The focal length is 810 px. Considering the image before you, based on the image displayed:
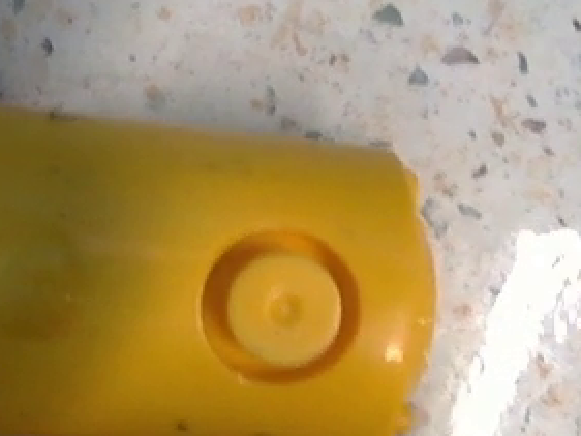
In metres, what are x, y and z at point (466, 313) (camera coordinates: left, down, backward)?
(-0.021, 0.012, -0.101)

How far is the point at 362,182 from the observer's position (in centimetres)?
7.7

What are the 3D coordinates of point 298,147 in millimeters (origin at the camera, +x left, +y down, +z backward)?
(-1, -7, -81)

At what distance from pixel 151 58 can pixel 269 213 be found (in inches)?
1.38

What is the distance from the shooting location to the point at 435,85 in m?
0.102

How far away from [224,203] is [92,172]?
1.2 cm

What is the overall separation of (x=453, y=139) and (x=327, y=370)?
0.043 metres

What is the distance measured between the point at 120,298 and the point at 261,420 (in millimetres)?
17

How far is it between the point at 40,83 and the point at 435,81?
48mm

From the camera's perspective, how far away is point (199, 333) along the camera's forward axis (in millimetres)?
68

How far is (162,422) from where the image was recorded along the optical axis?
7.0cm

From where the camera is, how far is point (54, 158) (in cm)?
7.0

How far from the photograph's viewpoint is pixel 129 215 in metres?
0.068

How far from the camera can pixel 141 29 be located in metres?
0.097

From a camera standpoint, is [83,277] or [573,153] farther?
[573,153]

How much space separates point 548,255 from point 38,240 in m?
0.064

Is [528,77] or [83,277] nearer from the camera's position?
[83,277]

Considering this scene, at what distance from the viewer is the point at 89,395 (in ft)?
0.225

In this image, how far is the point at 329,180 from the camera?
0.076m

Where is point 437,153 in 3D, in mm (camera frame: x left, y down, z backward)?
(-18, -8, -102)
